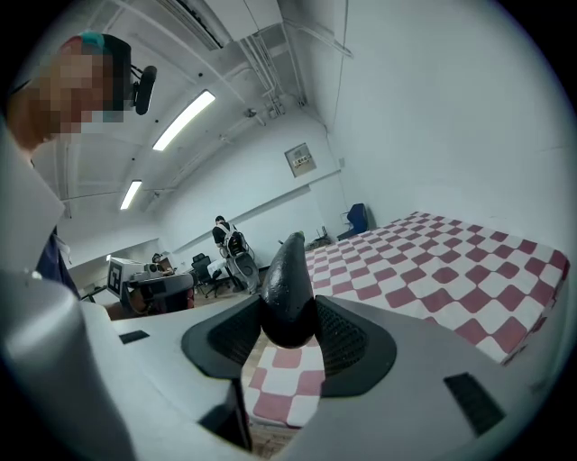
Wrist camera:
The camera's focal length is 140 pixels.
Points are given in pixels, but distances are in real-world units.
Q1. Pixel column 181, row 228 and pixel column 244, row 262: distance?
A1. Measured point to point, pixel column 181, row 228 and pixel column 244, row 262 are 2.30 meters apart.

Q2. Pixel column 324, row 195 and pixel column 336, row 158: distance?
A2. Measured point to point, pixel column 324, row 195 and pixel column 336, row 158 are 0.65 meters apart.

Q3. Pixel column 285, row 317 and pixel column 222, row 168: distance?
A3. Measured point to point, pixel column 285, row 317 and pixel column 222, row 168 are 2.88 meters apart.

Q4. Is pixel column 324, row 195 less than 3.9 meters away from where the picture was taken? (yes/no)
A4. Yes

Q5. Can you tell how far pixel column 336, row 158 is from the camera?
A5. Measured from the camera, pixel column 336, row 158 is 1.97 meters away.

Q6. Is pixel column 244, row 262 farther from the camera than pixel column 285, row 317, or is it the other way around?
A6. Between pixel column 244, row 262 and pixel column 285, row 317, the object deeper in the scene is pixel column 244, row 262.

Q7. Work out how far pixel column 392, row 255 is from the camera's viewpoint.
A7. The depth at pixel column 392, row 255 is 0.51 meters.

